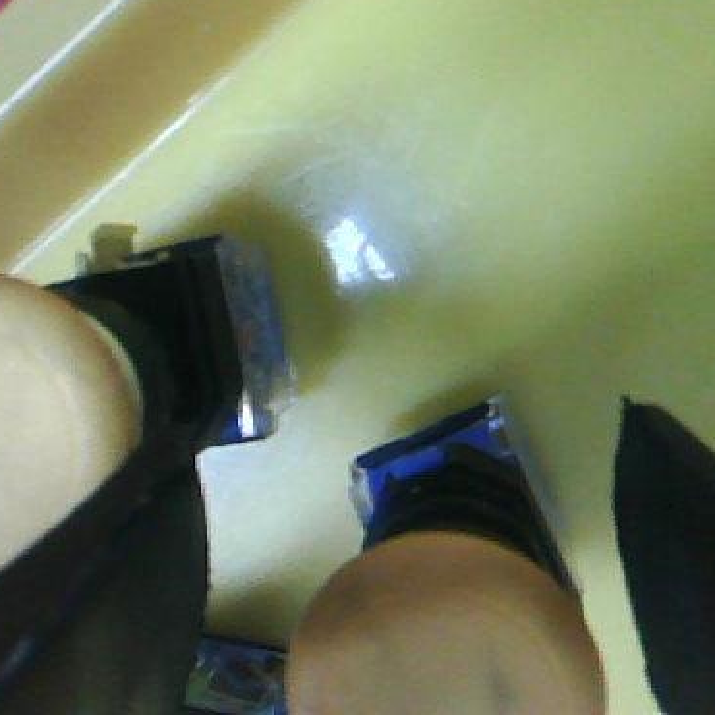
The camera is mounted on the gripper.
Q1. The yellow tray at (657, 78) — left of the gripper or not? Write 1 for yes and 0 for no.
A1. 0

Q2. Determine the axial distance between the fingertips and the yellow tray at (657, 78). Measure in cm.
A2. Around 7.6 centimeters to go.

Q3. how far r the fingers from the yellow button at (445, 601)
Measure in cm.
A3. My estimate: 1.4 centimeters.

